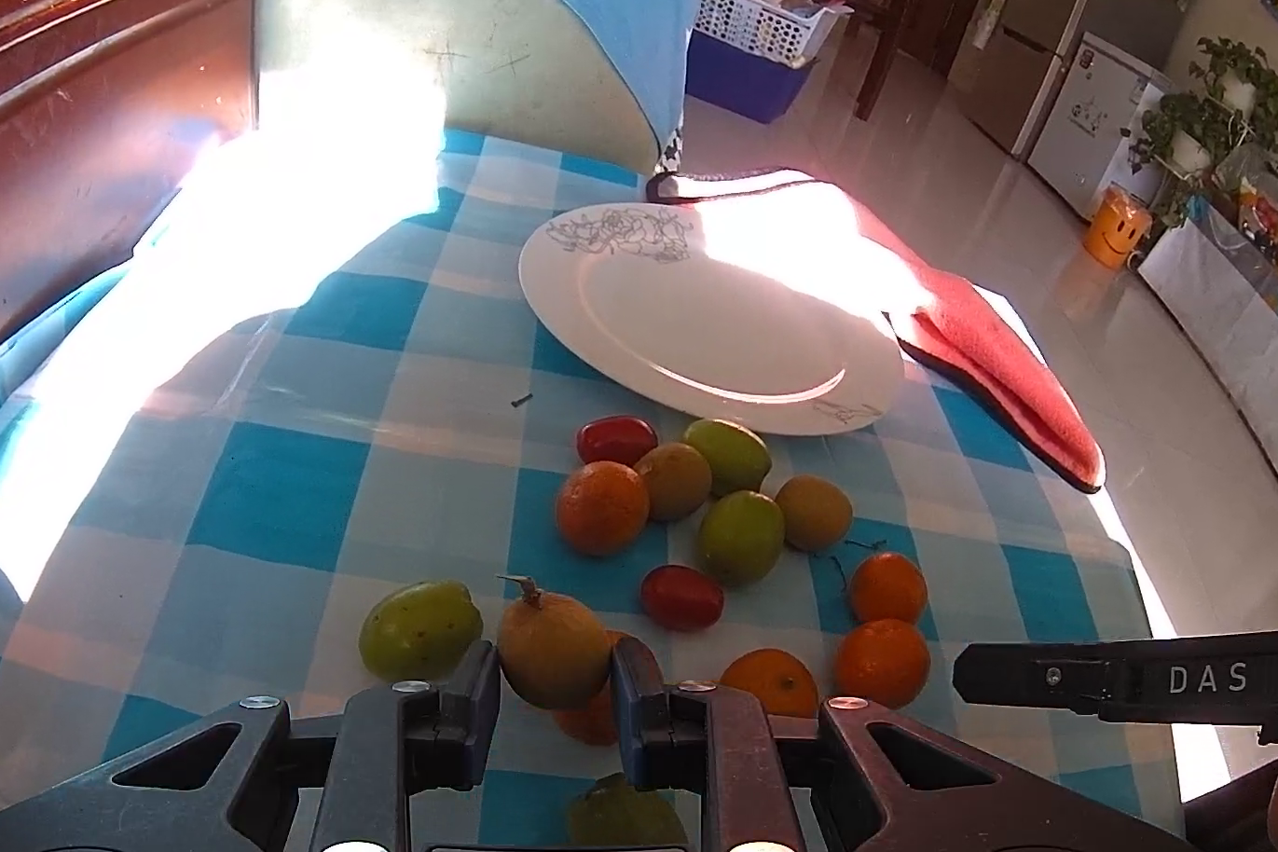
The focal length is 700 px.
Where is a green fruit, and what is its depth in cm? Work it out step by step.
Location: (417, 634)
Edges: (359, 634), (482, 627)
Span in the image = √((482 − 359)² + (634 − 627)²) = 123 px
Actual span ≈ 3.6 cm
Distance = focal length × actual span / span in the image = 700 × 3.6 / 123 = 20.5 cm
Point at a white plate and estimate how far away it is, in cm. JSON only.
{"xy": [753, 326], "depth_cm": 35.4}
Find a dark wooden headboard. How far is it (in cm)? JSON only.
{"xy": [48, 154], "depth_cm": 23.4}
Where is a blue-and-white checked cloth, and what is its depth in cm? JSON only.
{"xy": [338, 448], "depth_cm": 25.5}
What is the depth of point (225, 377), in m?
0.269
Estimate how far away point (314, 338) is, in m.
0.294
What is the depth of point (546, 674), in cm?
14.6
